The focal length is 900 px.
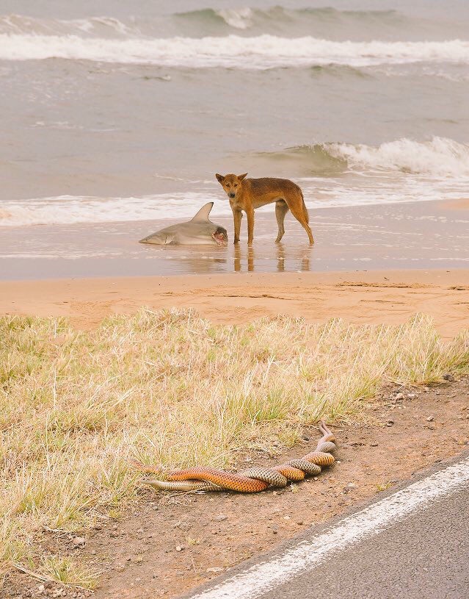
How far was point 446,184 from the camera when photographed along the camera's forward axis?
68.6 feet

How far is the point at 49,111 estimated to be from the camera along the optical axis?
26.5 meters

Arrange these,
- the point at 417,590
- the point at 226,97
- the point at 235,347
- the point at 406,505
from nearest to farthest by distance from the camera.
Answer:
the point at 417,590
the point at 406,505
the point at 235,347
the point at 226,97

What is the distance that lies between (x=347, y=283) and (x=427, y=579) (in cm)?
609

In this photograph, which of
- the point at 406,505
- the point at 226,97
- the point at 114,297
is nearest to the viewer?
the point at 406,505

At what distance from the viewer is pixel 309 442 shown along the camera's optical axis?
493 centimetres

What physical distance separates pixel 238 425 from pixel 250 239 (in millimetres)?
7457

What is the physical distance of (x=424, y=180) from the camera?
21484 mm

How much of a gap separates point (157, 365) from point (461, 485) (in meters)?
2.59

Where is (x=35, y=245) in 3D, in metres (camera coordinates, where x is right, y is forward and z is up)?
(-2.69, 12.16, 0.72)

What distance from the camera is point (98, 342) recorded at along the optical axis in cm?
680

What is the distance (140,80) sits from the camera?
3334 cm

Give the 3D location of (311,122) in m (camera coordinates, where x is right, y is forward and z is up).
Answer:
(2.41, 28.22, 5.54)

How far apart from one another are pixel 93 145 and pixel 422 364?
707 inches

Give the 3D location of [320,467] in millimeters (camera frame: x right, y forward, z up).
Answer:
(425, 4461, -829)

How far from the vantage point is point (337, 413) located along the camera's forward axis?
530cm

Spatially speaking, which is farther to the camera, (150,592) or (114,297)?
(114,297)

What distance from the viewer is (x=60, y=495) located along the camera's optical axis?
4016 mm

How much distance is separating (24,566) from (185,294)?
5.32 meters

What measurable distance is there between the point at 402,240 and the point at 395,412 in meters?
7.42

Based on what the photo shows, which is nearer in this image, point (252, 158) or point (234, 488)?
point (234, 488)

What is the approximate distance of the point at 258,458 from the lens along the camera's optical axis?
473 cm

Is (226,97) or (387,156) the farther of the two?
(226,97)
